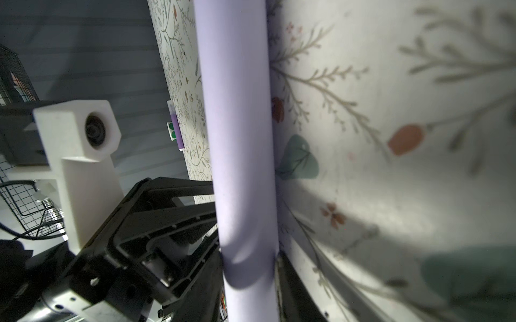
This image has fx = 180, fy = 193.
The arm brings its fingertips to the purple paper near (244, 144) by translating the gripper three millimetres left, fifty-nine millimetres up and seven millimetres forward.
